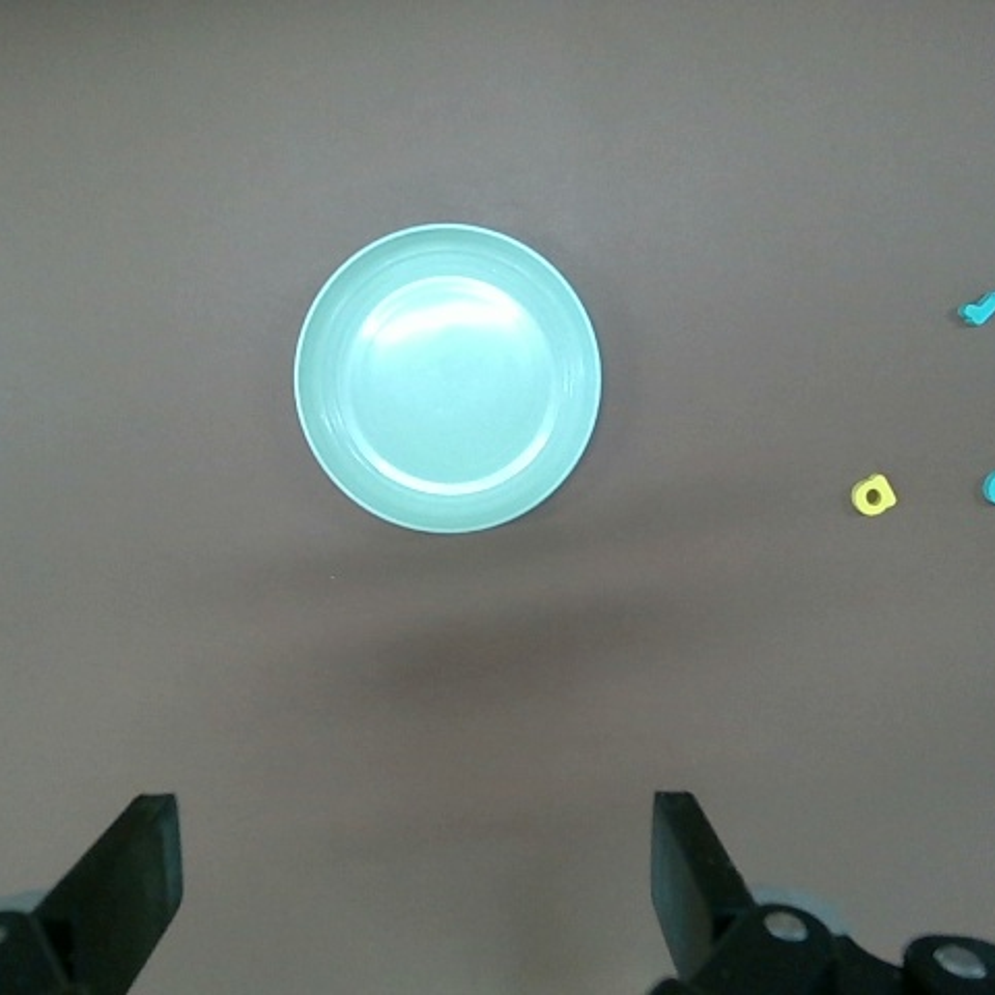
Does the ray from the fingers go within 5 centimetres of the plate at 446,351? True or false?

False.

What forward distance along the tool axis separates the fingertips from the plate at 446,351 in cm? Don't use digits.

Thirty-eight centimetres.

